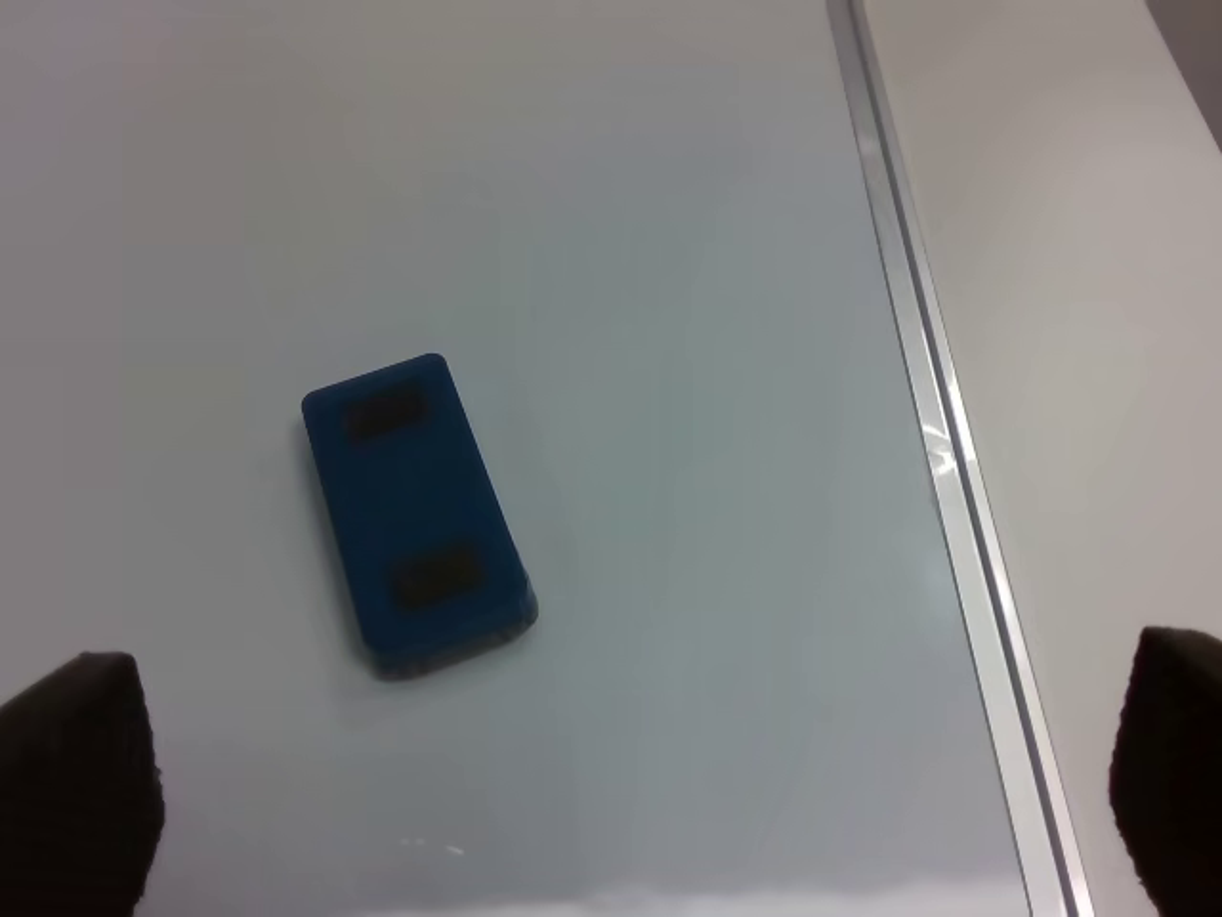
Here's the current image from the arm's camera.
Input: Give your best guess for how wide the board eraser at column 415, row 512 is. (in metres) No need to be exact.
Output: 0.06
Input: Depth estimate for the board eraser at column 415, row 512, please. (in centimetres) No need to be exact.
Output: 39
